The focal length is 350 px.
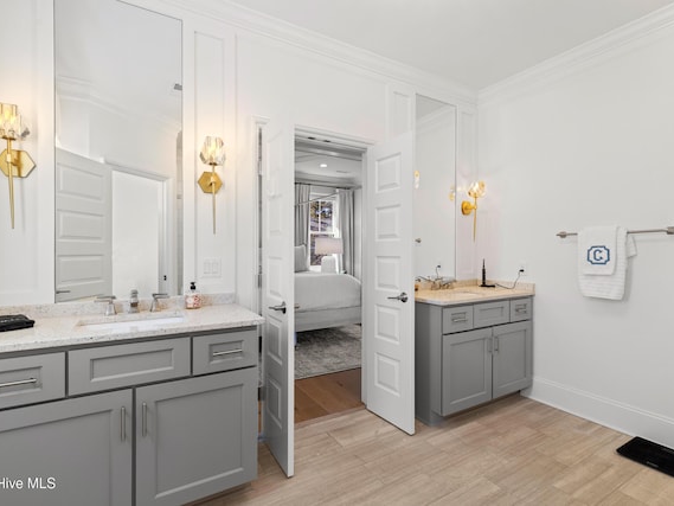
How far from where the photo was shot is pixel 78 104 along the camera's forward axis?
1.95 metres

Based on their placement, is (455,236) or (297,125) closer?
(297,125)

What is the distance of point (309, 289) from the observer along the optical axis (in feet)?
15.1

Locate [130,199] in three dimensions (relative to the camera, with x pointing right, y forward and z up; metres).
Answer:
(-1.25, 2.09, 0.32)

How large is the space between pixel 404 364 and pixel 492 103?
272 cm

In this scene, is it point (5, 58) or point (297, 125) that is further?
point (297, 125)

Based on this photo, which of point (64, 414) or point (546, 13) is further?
point (546, 13)

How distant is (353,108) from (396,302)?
62.6 inches

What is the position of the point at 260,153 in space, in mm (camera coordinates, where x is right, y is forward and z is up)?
(-538, 2430, 693)

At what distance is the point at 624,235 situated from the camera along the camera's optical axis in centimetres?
260

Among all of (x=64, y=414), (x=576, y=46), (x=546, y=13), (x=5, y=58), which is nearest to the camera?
(x=64, y=414)

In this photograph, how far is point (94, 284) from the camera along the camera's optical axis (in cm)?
198

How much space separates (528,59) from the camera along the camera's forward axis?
3.06 m

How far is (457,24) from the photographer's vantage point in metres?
2.54

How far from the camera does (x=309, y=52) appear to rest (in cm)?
266

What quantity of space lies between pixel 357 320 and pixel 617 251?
309 cm

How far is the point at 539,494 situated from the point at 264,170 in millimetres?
2475

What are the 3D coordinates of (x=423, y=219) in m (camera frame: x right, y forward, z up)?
(0.80, 3.29, 0.31)

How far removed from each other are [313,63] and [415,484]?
2.91m

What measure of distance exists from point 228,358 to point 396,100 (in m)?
2.54

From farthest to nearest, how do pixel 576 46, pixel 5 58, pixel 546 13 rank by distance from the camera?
pixel 576 46 > pixel 546 13 > pixel 5 58

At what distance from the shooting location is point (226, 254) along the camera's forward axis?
234cm

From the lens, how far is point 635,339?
261 cm
